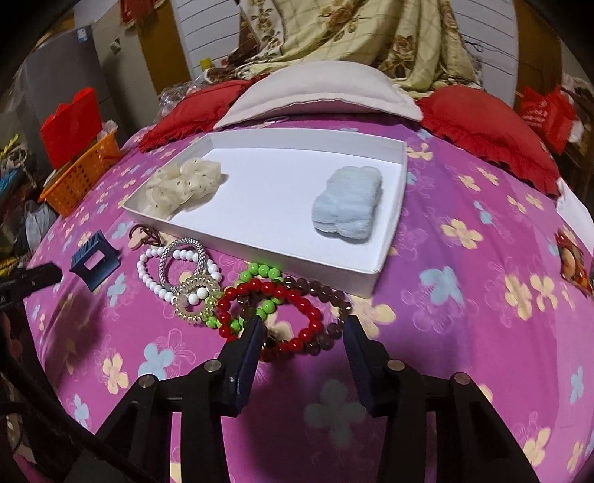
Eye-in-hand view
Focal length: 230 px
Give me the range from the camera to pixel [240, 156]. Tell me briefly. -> 0.321 m.
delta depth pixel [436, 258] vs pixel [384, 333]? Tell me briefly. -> The gap is 0.023 m.
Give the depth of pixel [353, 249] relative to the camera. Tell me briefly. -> It's 0.185 m away.
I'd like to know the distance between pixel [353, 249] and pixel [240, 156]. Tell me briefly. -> Somewhere around 0.247 m.
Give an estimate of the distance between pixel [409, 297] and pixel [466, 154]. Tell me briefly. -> Roughly 0.312 m.
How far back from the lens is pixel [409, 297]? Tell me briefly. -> Approximately 0.152 m.
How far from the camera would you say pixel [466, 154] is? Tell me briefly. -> Depth: 0.273 m.
